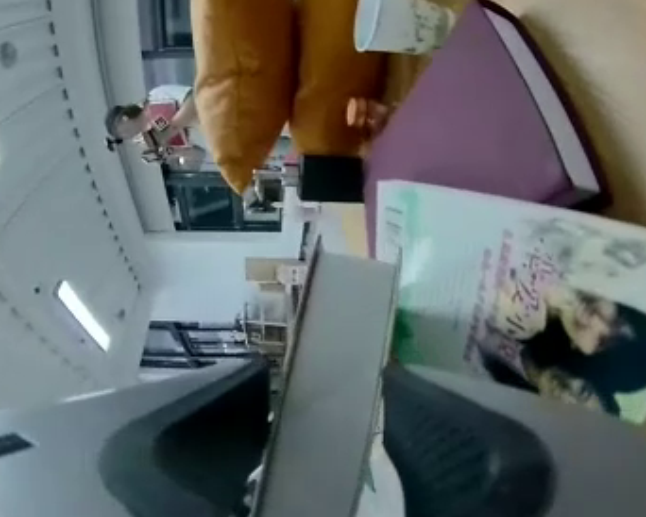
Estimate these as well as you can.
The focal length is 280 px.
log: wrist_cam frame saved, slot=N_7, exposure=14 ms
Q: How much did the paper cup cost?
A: I can't tell from the photo.
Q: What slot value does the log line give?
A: N_7
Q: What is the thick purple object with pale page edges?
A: It looks like a hardcover book.
Q: How far apart are the point at (554, 125) and the point at (450, 166) in real space, point to point?
A: around 0.075 m
Q: Give me the direct distance from the point at (104, 378) to the spot seen at (550, 304).
A: around 4.651 m
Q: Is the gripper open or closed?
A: Closed on a book-like object.
Q: Check which of the point at (104, 378) and the spot seen at (550, 304) is farther from the camera.
A: the point at (104, 378)
